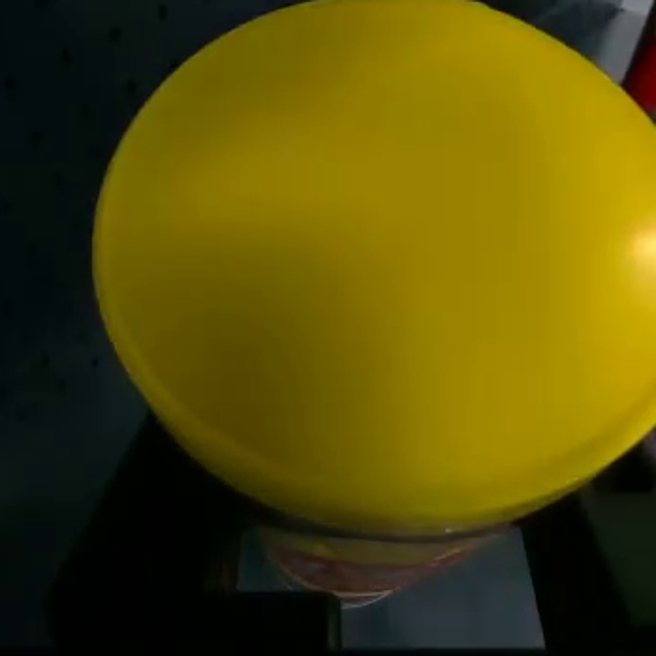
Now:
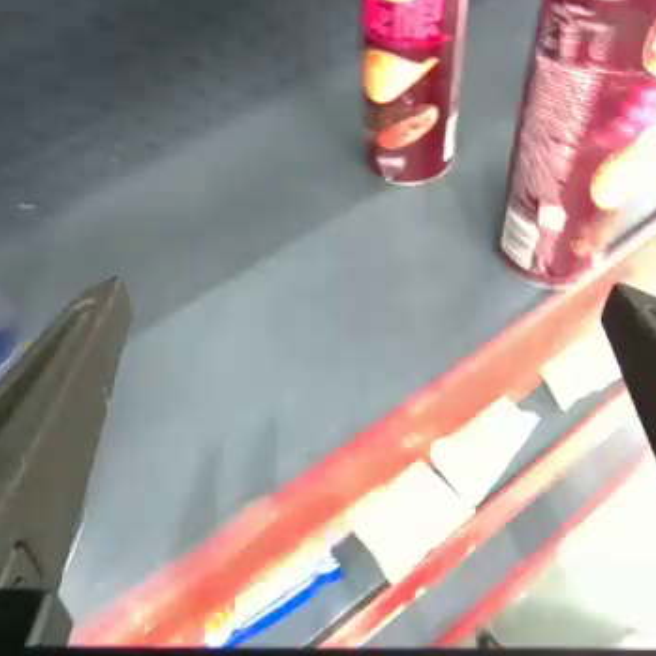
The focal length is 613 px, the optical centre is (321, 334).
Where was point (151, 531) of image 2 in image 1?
out of view
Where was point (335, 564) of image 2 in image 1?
out of view
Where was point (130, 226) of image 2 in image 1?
[30, 527]
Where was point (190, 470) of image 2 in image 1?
out of view
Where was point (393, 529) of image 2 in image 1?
out of view
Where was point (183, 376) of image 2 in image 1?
out of view
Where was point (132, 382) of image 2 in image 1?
out of view
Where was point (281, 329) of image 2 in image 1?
out of view
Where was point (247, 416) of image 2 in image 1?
out of view
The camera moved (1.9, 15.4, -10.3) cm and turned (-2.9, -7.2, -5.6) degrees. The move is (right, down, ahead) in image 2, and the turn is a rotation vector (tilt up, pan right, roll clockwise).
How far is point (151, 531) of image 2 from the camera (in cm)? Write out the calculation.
Same point in image 1: out of view, so can't triangulate
Estimated depth: about 31.3 cm
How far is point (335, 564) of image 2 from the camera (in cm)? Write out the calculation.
Same point in image 1: out of view, so can't triangulate
Estimated depth: about 67.7 cm
